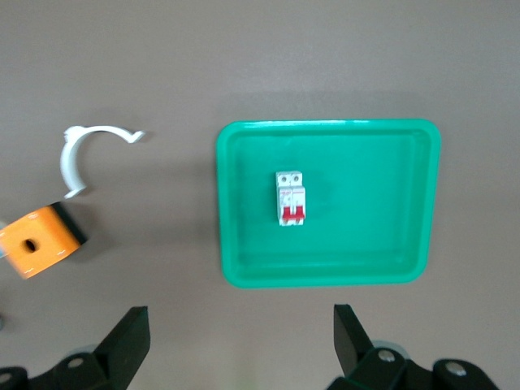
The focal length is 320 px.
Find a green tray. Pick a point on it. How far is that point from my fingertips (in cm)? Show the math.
Where the fingertips would meet: pixel (241, 310), depth ≈ 16.4 cm
Green tray: pixel (369, 171), depth ≈ 49.3 cm
Forward = object depth - fingertip depth = 49.3 - 16.4 = 32.9 cm
Right of the fingertips ≈ 17.9 cm
Down from the fingertips ≈ -9.9 cm
Total distance = √(forward² + right² + down²) = √(32.9² + 17.9² + (-9.9)²) = 38.7 cm
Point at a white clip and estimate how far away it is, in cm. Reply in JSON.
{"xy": [76, 133], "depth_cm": 45.8}
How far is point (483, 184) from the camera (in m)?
0.50
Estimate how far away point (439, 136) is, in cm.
45.1
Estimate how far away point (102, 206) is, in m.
0.50
